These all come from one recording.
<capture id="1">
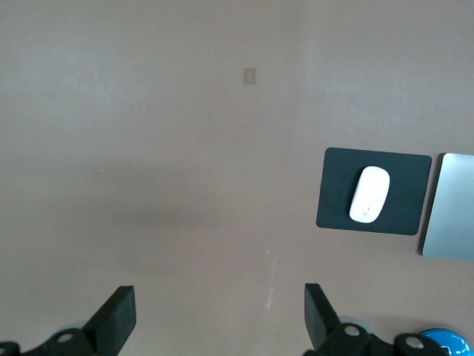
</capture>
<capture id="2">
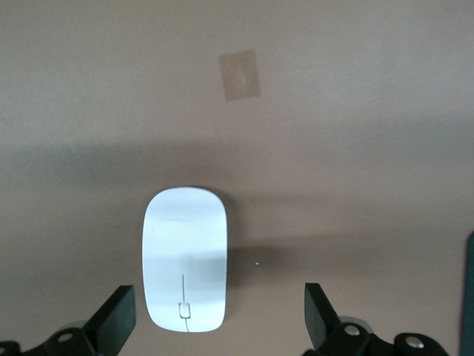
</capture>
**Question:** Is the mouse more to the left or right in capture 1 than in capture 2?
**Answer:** Right

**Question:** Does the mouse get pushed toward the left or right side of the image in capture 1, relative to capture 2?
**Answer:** Right

